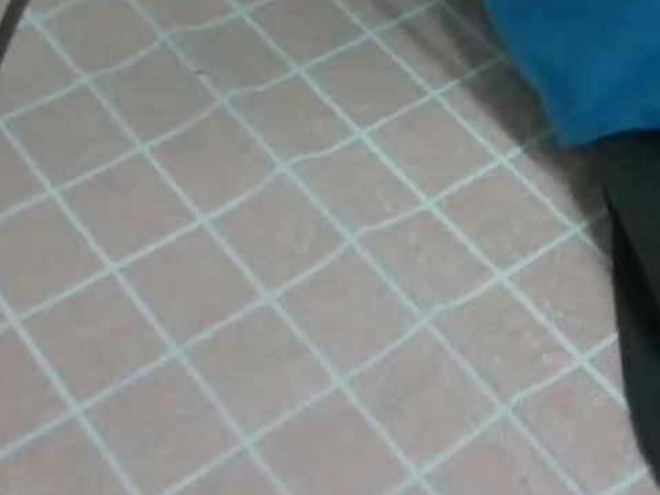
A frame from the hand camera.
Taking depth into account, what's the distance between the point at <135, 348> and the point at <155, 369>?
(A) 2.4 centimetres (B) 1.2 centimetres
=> (B) 1.2 centimetres
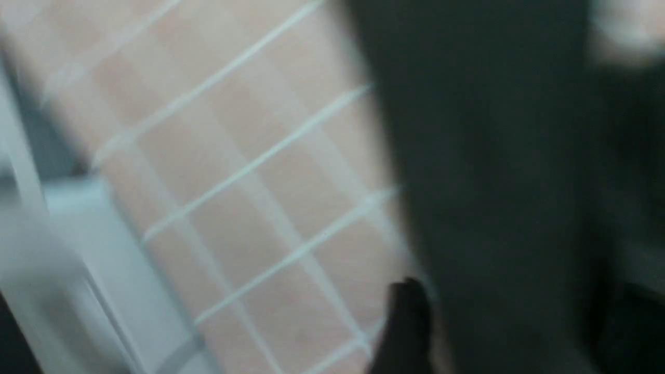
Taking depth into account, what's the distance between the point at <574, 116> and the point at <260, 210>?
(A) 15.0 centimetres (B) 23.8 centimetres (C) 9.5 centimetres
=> (A) 15.0 centimetres
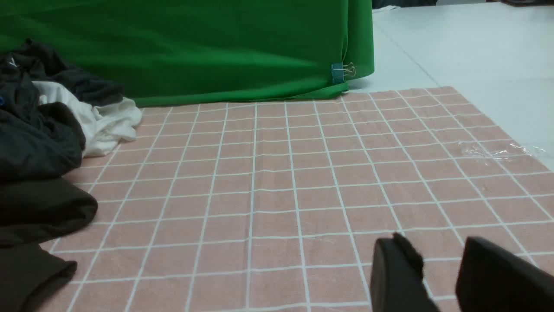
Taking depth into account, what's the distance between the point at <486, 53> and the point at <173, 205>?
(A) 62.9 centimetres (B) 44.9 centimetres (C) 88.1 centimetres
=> (A) 62.9 centimetres
